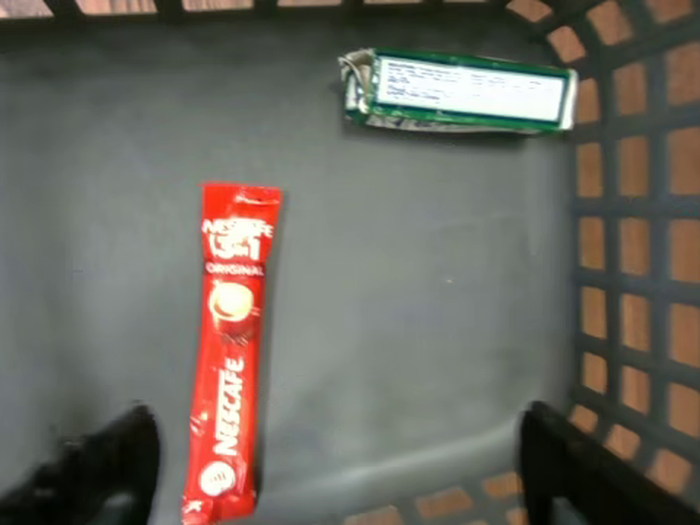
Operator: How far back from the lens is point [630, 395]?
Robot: 216mm
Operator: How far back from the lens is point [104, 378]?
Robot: 212mm
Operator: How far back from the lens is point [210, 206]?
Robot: 207mm
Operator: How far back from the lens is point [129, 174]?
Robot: 205mm
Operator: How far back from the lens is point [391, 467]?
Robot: 238mm
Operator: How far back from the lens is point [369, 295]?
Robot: 233mm
